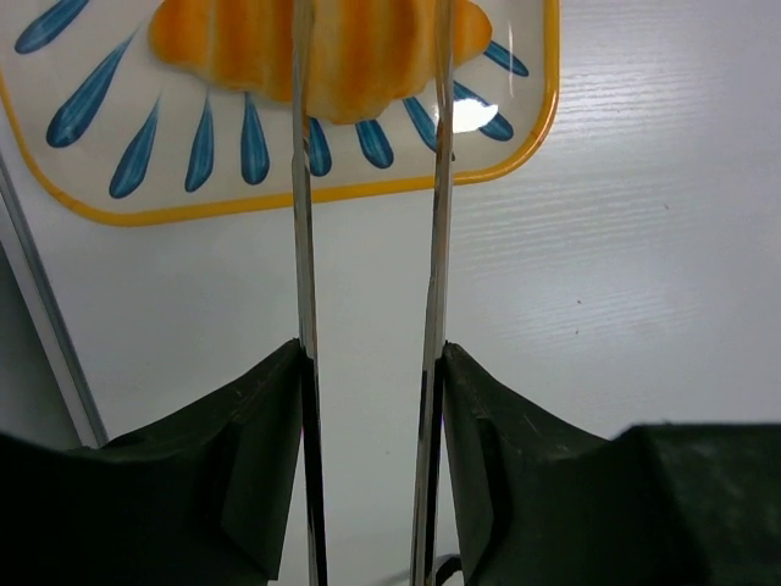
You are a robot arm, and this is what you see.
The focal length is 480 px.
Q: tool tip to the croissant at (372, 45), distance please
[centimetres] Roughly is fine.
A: 13 centimeters.
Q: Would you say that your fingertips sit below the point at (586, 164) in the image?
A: Yes.
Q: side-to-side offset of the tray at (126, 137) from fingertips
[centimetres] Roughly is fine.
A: 13 centimeters left.
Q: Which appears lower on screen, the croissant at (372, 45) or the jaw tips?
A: The jaw tips.
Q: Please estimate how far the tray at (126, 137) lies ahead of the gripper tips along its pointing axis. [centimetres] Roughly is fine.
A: 13 centimeters.
